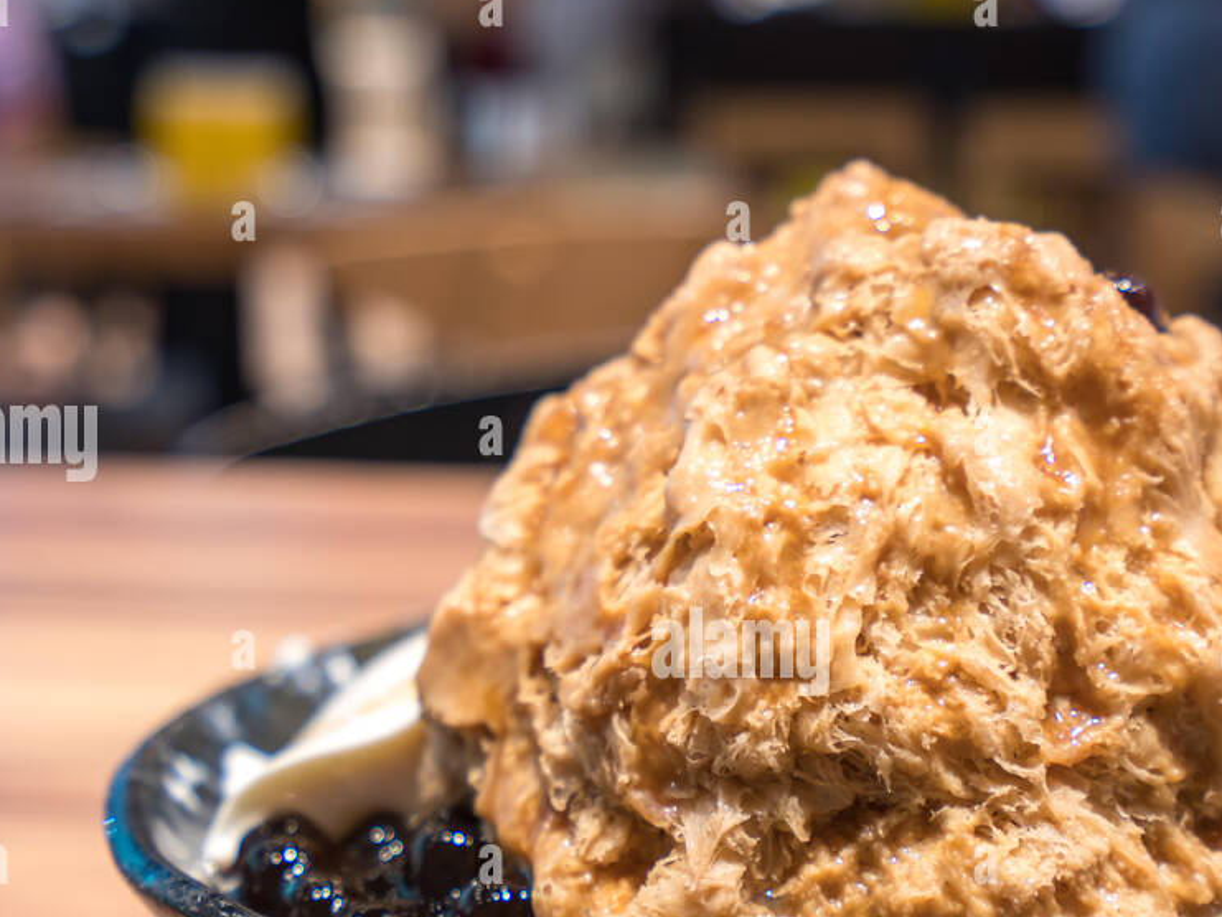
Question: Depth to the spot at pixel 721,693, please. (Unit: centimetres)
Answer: 38.3

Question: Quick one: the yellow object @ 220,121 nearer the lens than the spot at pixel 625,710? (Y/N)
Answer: N

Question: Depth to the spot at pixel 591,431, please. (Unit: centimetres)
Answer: 43.8

